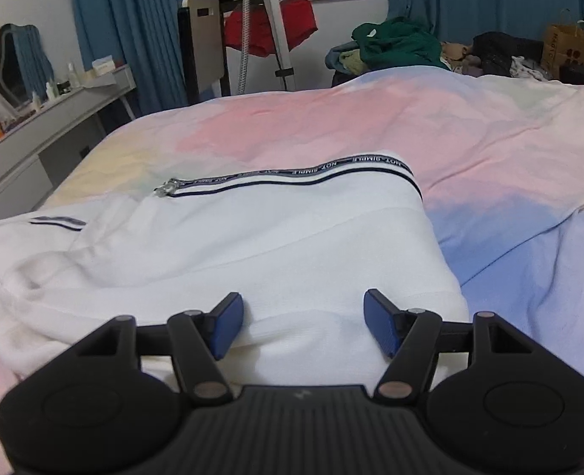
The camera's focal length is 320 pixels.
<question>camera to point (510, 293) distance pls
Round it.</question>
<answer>About 20 centimeters.</answer>
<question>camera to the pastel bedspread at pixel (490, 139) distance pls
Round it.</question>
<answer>About 37 centimeters.</answer>
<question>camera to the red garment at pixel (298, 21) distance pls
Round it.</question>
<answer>About 113 centimeters.</answer>
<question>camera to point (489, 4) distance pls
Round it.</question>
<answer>About 109 centimeters.</answer>
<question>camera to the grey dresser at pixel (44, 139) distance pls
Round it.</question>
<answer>About 103 centimeters.</answer>
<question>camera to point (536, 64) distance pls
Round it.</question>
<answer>About 113 centimeters.</answer>
